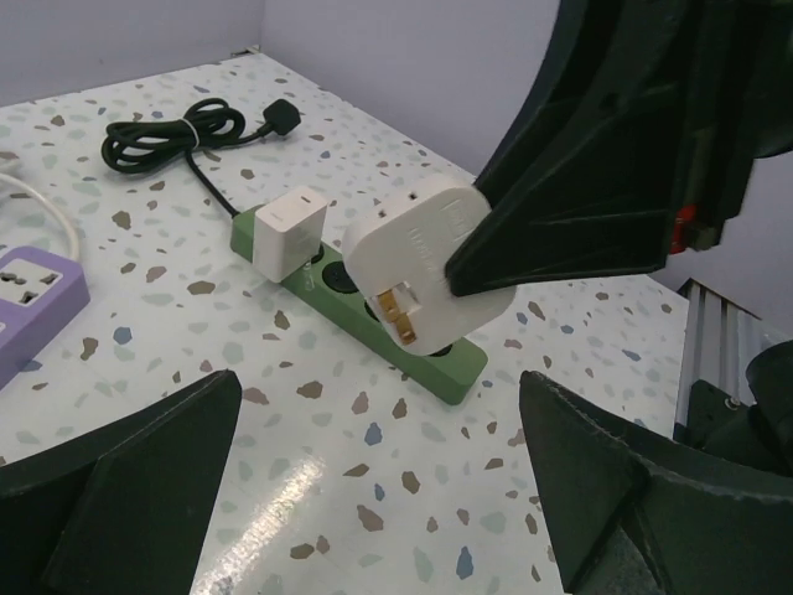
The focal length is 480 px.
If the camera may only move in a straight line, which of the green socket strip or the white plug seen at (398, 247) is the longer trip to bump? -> The green socket strip.
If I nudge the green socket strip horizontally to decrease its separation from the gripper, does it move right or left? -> Left.
